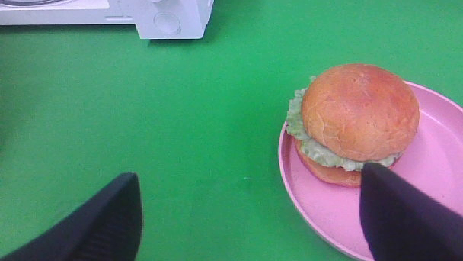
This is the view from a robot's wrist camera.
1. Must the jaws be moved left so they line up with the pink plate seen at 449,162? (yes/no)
no
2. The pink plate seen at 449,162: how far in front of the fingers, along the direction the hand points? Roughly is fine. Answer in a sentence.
To be level with the pink plate seen at 449,162, the gripper must still advance 23 centimeters.
